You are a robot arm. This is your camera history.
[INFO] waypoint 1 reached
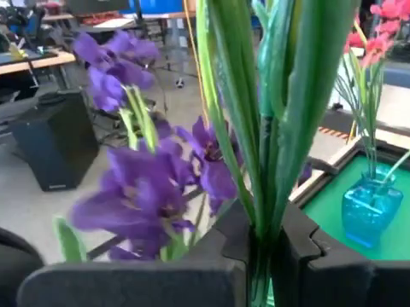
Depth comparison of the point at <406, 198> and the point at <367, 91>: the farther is the point at <406, 198>.
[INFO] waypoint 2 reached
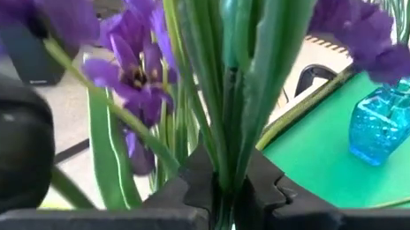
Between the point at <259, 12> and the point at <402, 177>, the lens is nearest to the point at <259, 12>.
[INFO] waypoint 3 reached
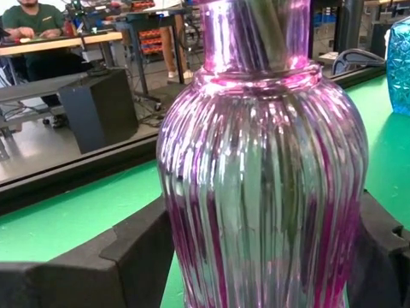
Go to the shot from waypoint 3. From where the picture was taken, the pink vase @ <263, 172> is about 7 cm away.
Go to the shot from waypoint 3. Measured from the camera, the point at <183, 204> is 8 cm away.
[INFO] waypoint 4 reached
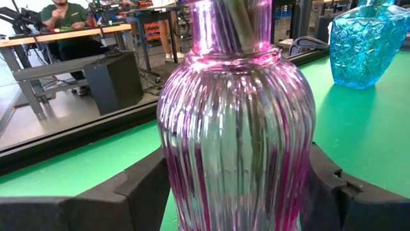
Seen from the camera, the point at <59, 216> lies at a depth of 3 cm.
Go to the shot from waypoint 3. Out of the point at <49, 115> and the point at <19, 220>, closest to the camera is the point at <19, 220>.
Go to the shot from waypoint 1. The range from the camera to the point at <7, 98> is 242 cm.
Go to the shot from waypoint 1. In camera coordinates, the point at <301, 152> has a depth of 7 cm.
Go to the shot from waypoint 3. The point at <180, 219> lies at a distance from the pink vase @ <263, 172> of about 3 cm.
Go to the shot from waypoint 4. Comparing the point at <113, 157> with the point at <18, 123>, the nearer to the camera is the point at <113, 157>.
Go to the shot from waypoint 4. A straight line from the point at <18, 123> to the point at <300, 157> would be 304 cm long.
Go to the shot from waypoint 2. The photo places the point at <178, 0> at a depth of 7 cm.
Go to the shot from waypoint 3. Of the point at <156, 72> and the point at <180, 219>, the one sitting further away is the point at <156, 72>.
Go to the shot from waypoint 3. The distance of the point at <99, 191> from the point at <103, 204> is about 2 cm.
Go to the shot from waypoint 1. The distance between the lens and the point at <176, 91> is 398 cm.
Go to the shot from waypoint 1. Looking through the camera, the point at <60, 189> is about 220 cm away.
